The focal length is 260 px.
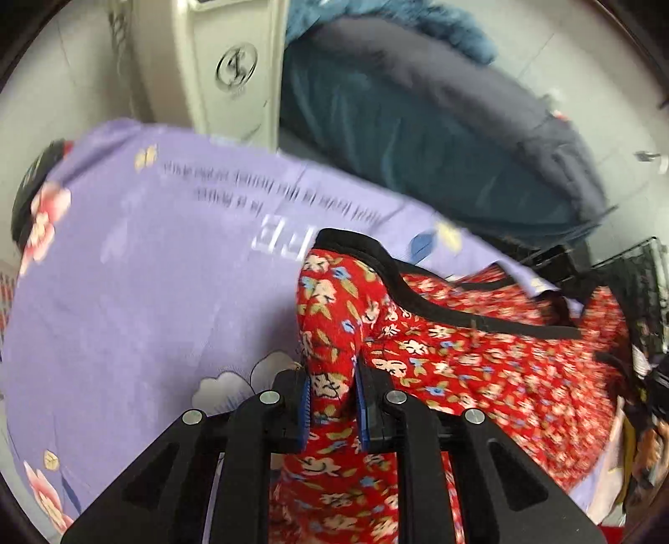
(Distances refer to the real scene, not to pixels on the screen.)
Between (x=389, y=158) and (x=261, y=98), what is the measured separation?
21.14 inches

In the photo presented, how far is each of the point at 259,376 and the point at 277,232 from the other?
0.468ft

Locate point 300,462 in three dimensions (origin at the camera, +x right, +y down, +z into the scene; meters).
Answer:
(-0.015, 0.081, 0.090)

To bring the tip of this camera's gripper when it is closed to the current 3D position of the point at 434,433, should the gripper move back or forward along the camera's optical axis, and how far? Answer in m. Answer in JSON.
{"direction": "back", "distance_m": 0.073}

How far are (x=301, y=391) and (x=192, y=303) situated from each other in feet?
0.613

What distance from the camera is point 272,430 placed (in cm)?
6.5

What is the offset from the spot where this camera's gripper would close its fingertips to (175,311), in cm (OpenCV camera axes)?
(-15.4, -0.2, 8.4)

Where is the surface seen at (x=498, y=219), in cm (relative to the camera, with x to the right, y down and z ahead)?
(61.9, -21.8, 79.5)

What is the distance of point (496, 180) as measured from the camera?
0.676 metres

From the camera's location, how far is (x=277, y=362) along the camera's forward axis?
0.220 meters

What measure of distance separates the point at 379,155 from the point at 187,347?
3.178 ft

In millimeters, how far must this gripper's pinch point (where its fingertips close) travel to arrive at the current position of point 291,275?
127

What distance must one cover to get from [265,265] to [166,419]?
0.625 ft

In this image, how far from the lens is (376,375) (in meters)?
0.091

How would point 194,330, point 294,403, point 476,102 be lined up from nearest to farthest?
point 294,403 < point 194,330 < point 476,102

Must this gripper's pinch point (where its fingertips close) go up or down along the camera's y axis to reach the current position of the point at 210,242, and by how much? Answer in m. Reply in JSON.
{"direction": "up", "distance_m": 0.070}

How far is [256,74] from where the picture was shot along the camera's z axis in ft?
1.905

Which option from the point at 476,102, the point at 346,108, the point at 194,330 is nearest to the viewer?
the point at 194,330

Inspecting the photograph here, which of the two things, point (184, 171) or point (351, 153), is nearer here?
point (184, 171)

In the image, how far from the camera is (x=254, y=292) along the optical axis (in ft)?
0.772

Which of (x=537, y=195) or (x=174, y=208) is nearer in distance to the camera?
(x=174, y=208)

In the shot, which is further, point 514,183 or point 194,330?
point 514,183

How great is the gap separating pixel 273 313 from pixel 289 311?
15 mm

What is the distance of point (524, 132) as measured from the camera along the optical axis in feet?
1.600

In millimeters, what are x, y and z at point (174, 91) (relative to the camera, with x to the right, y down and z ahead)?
(-391, -457, 412)

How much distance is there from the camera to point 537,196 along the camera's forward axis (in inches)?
22.89

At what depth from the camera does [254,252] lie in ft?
0.805
